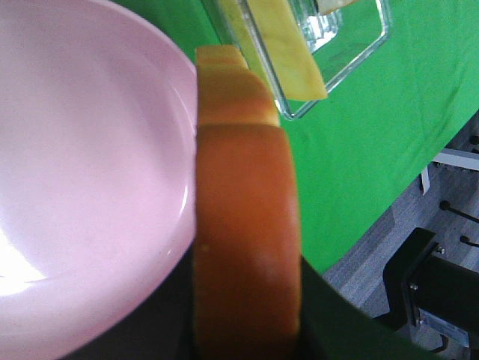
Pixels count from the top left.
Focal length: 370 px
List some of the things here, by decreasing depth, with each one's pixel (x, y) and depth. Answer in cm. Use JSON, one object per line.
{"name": "clear plastic container", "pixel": [340, 40], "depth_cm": 33.4}
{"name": "yellow sponge", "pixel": [299, 77], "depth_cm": 22.6}
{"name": "pink bowl", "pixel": [98, 106], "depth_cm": 22.0}

